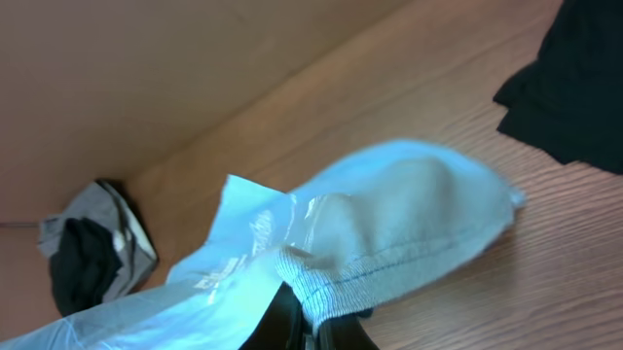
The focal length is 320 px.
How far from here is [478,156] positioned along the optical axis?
47.4cm

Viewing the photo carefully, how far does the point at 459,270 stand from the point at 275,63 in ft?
1.615

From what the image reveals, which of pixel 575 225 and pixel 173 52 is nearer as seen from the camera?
pixel 575 225

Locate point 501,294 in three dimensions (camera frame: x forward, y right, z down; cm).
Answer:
(42.3, 26.1, 16.3)

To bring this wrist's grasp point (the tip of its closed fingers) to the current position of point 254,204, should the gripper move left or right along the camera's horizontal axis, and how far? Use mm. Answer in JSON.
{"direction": "left", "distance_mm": 108}

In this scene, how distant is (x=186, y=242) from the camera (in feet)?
2.341

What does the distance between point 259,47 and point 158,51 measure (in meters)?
0.172

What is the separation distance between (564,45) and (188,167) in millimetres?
747

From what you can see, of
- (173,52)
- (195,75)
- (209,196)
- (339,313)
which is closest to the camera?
(339,313)

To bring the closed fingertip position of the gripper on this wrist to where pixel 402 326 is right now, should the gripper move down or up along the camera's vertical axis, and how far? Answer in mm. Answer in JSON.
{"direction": "down", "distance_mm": 195}

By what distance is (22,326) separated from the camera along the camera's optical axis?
0.828 m

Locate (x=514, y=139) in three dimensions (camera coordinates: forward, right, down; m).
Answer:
(0.456, 0.300, -0.050)

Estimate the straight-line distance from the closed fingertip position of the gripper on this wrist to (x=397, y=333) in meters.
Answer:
0.451

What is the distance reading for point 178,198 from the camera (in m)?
0.757

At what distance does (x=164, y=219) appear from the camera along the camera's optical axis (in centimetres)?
76.3

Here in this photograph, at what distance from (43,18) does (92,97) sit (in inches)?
6.39

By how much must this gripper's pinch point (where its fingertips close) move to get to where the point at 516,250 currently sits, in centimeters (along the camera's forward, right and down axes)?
(33.1, 28.3, 7.0)

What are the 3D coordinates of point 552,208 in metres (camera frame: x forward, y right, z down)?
(0.418, 0.326, 0.047)

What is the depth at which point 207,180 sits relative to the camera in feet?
2.380

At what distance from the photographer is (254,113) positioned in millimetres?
703

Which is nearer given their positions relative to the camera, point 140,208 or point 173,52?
point 173,52

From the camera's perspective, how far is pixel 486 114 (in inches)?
18.95

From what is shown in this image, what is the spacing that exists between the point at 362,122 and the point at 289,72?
206 millimetres

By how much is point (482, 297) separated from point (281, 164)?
1.332 feet

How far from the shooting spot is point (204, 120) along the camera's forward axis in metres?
0.721

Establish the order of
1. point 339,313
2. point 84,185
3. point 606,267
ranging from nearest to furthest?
point 339,313 → point 606,267 → point 84,185

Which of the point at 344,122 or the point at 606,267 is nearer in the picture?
the point at 606,267
